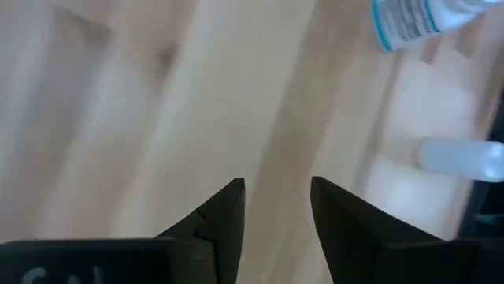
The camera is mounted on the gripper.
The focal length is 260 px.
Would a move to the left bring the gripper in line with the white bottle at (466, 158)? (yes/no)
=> No
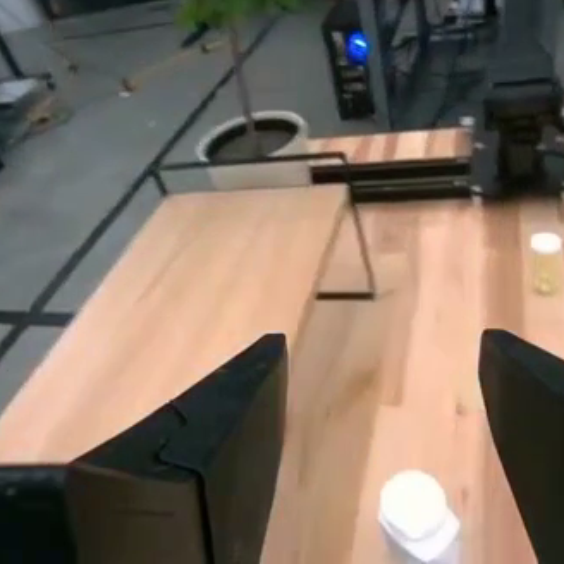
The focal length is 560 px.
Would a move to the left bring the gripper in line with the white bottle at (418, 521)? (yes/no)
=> No
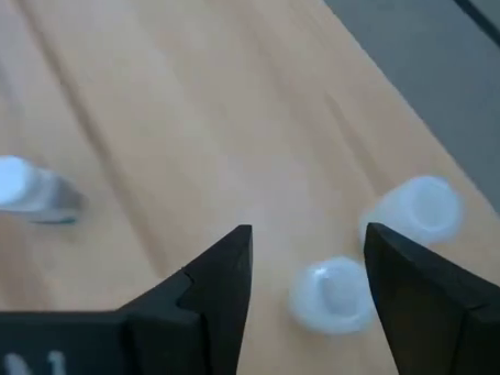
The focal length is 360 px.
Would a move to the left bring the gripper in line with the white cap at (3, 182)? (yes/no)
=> Yes
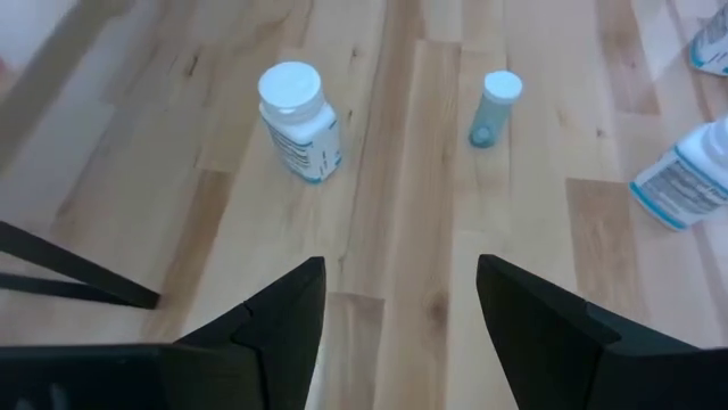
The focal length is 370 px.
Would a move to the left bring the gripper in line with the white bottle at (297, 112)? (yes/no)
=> Yes
